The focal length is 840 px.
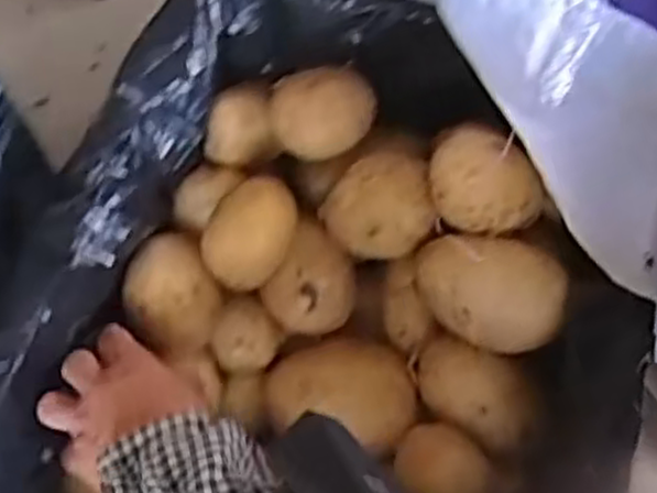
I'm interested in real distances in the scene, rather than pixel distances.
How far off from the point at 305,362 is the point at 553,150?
241mm

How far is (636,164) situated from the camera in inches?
18.85

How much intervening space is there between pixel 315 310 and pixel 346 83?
6.45 inches

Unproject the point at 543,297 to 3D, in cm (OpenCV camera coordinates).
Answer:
(13.7, 3.3, 53.3)

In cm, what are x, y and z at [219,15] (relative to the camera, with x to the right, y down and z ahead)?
(-7.5, -15.9, 58.5)

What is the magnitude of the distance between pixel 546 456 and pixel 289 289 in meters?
0.206

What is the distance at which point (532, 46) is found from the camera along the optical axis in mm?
472

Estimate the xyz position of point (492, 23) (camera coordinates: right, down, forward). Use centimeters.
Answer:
(9.8, -13.3, 49.7)

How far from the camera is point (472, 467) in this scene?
535 mm

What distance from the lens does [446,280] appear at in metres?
0.548

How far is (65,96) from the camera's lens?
90.8 cm

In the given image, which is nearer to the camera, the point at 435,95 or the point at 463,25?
the point at 463,25

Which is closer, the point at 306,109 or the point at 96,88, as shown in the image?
the point at 306,109

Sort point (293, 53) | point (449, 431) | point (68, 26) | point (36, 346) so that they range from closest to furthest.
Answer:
point (36, 346)
point (449, 431)
point (293, 53)
point (68, 26)

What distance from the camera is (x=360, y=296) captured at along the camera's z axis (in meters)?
0.639

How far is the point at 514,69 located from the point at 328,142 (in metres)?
0.163

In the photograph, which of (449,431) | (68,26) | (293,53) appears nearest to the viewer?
(449,431)

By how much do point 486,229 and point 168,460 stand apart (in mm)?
261

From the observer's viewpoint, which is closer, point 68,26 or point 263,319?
point 263,319

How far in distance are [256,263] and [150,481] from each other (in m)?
0.203

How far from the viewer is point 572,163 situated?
1.519 feet

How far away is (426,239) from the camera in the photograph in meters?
0.573

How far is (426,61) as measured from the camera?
59.8cm
